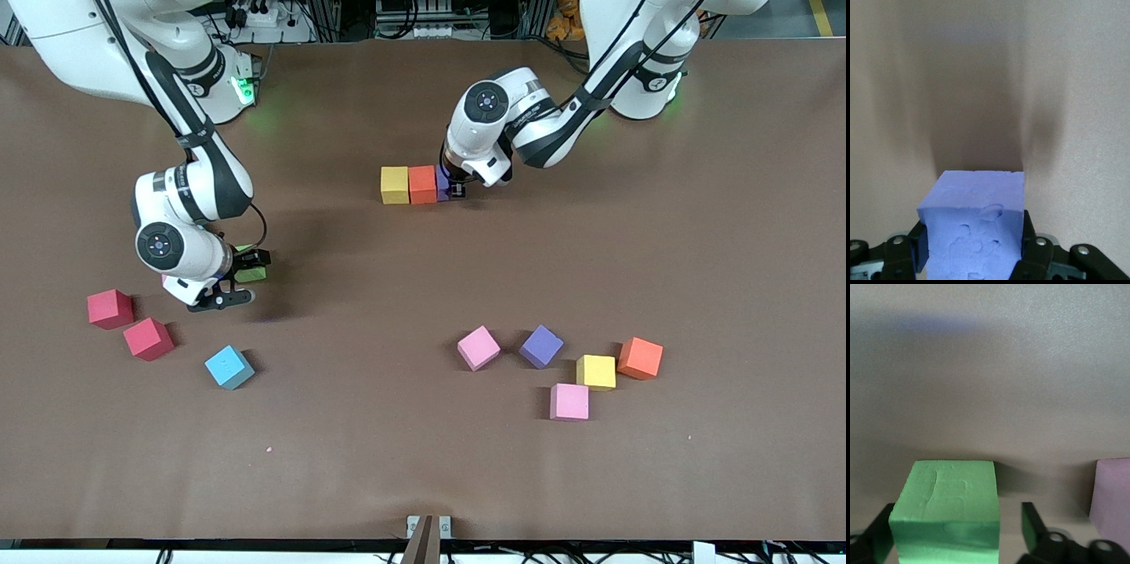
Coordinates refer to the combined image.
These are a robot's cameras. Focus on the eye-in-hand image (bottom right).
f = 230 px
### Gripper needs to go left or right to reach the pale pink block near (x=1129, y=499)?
right

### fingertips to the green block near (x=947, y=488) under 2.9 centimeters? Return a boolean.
false

